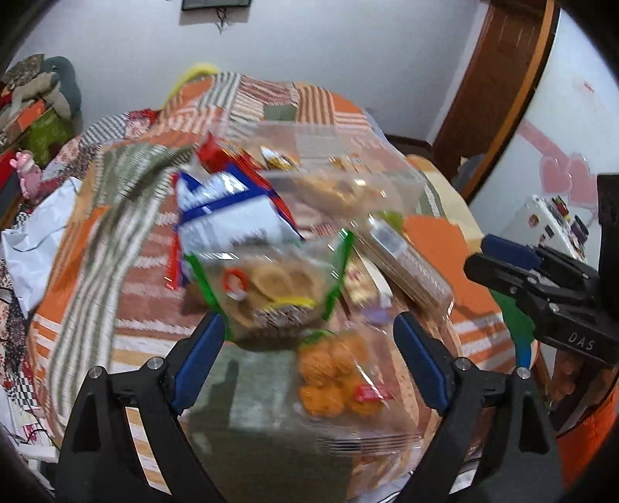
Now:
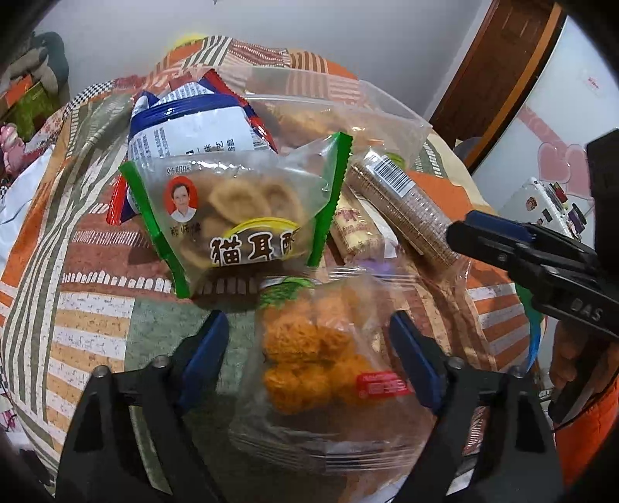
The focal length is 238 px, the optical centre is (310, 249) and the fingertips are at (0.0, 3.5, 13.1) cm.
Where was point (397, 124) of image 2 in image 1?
[396, 184]
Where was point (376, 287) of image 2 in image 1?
[375, 334]
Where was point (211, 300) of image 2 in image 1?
[251, 343]
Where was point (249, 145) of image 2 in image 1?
[278, 233]
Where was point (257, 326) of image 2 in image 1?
[292, 360]
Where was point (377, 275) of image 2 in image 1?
[376, 322]
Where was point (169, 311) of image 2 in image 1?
[220, 352]
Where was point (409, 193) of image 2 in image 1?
[401, 253]
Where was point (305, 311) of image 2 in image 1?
[325, 349]
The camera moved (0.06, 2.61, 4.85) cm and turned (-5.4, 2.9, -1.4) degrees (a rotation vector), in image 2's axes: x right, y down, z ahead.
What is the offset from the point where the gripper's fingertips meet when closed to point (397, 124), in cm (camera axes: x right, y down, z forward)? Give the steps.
Same point in image 1: (396, 184)
Lens distortion: too large to triangulate
Estimated depth ≈ 19.4 cm
Right of the camera ≈ 8.3 cm
Down from the camera ≈ -12.0 cm
From the fingertips = (right, down, depth) - fingertips = (8.3, -12.0, 19.4) - (0.0, 3.5, 13.1) = (8.3, -15.5, 6.3) cm
If I closed now, would that point be between the fingertips? no
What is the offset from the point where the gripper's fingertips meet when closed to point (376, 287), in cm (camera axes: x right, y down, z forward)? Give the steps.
Same point in image 1: (375, 334)
Lens distortion: too large to triangulate
Estimated depth ≈ 14.0 cm
Right of the camera = (x - centre x) × depth / focal length = (376 - 310) × 14.0 / 238 = 3.9 cm
Down from the camera = (y - centre y) × depth / focal length = (287 - 249) × 14.0 / 238 = 2.2 cm
From the fingertips = (right, down, depth) - fingertips = (3.9, 2.2, 14.0) - (0.0, 3.5, 13.1) = (3.9, -1.3, 0.9) cm
If I closed now, would that point be between the fingertips? maybe
